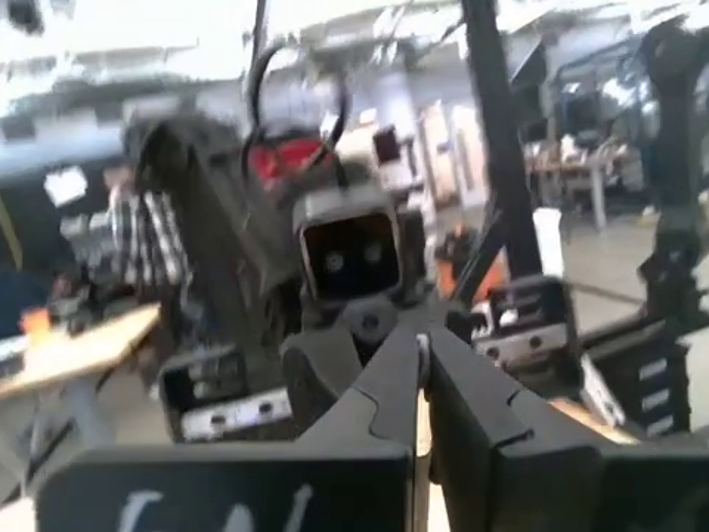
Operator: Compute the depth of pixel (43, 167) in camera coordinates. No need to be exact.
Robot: 3.6 m
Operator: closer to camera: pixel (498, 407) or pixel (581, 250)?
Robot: Pixel (498, 407)
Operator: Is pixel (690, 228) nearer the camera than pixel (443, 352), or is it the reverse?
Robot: Pixel (443, 352)
